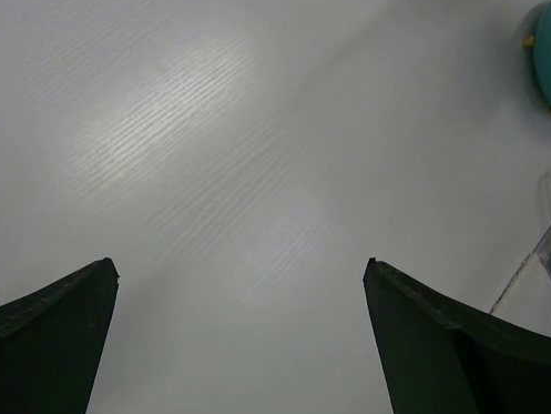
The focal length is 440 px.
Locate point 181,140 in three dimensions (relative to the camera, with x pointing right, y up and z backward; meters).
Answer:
(-0.069, 0.048, -0.314)

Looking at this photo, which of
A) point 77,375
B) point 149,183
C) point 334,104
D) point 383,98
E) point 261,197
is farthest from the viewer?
point 383,98

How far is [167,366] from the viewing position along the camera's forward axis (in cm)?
30.9

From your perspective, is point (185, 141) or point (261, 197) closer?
point (185, 141)

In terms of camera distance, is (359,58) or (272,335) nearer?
(272,335)

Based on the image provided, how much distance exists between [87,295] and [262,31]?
0.280m

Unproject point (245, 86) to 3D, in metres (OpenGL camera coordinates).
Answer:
(-0.024, 0.094, -0.339)

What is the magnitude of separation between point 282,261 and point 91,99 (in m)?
0.186

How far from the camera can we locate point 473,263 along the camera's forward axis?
0.465 m

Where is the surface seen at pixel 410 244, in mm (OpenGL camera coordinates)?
(130, -36, -422)

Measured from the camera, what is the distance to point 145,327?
0.301 metres

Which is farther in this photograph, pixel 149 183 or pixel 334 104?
pixel 334 104

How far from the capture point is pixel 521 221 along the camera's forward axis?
0.505 meters

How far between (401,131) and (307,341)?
0.212 m

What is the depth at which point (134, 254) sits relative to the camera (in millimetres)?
298

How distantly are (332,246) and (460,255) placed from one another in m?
0.164

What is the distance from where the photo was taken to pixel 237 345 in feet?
1.099

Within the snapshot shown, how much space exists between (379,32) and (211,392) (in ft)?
1.122

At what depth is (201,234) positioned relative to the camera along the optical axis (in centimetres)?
32.1

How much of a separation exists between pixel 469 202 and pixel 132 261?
13.66 inches

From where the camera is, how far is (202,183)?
32.1 cm

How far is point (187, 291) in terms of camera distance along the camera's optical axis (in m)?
0.316

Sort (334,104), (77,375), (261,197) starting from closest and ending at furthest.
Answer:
(77,375) < (261,197) < (334,104)
